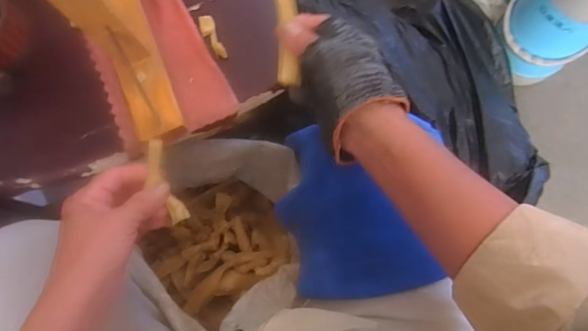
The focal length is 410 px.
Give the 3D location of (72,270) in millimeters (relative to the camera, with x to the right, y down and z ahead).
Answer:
(-161, 76, 294)

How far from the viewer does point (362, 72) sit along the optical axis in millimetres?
302

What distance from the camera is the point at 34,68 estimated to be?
43.0 centimetres

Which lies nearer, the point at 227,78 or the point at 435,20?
the point at 227,78

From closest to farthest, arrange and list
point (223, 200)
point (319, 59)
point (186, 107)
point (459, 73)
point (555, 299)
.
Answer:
point (555, 299), point (319, 59), point (186, 107), point (223, 200), point (459, 73)

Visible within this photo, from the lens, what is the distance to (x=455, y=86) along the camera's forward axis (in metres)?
0.712

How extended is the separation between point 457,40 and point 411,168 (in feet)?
1.753

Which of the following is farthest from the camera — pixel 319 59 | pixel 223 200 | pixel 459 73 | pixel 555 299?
pixel 459 73

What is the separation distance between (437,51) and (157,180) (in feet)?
1.820

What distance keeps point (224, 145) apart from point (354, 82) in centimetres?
25.7

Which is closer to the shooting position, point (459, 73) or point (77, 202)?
point (77, 202)

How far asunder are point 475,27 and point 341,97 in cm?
59.1

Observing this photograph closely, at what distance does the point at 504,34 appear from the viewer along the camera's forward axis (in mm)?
787

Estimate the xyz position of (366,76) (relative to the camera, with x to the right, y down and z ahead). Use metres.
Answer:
(0.053, -0.065, 0.302)

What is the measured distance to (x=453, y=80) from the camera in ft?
2.343

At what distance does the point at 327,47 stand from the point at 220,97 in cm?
15.7

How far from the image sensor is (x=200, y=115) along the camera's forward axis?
1.395ft

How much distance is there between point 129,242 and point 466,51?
65.7 centimetres

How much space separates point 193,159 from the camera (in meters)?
0.519

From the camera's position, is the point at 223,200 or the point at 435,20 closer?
the point at 223,200

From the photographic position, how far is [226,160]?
53.4 centimetres

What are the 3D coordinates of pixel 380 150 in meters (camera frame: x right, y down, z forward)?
(0.063, -0.011, 0.304)

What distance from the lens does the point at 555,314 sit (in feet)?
0.848
